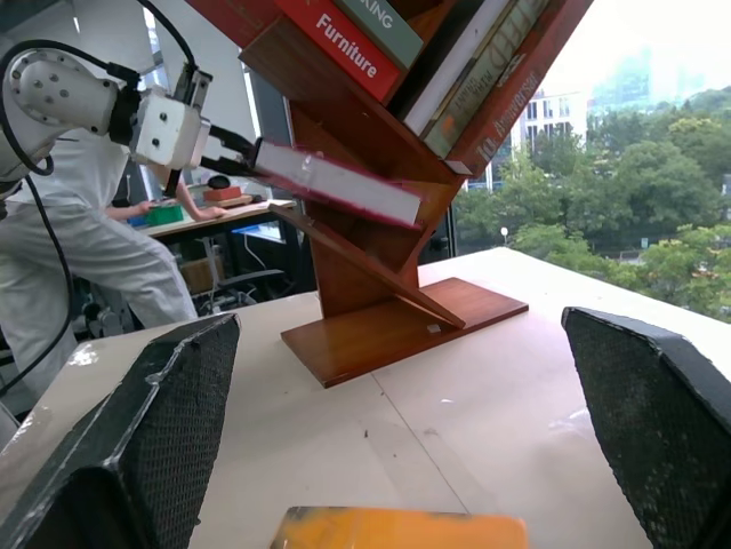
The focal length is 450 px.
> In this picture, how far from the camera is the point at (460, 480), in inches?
approx. 12.4 in
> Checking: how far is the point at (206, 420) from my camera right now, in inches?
approx. 3.2 in
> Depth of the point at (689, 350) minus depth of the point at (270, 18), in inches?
approx. -12.2 in
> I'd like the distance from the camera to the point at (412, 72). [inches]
approx. 18.0 in
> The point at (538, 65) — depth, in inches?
approx. 17.6 in
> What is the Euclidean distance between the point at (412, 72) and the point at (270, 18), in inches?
approx. 6.0 in
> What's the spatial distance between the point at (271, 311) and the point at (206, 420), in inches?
approx. 24.3 in
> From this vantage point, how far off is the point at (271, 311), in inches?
approx. 27.1 in
